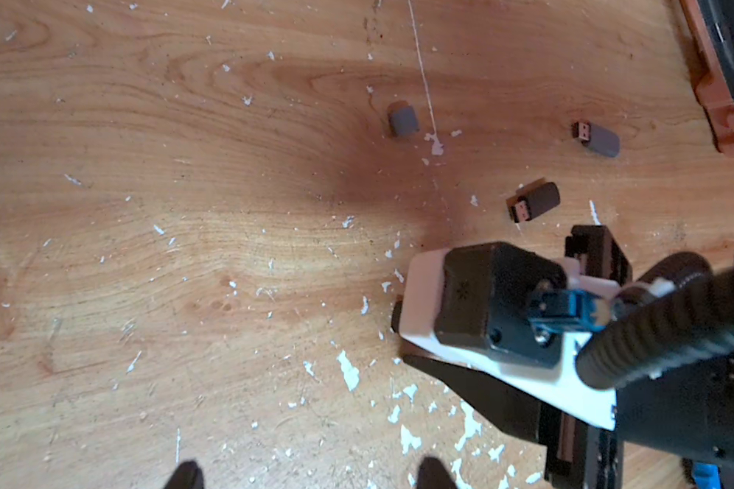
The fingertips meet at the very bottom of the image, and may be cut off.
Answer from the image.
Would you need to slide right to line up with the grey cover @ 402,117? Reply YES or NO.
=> YES.
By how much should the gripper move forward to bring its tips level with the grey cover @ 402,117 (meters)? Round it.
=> Approx. 0.22 meters.
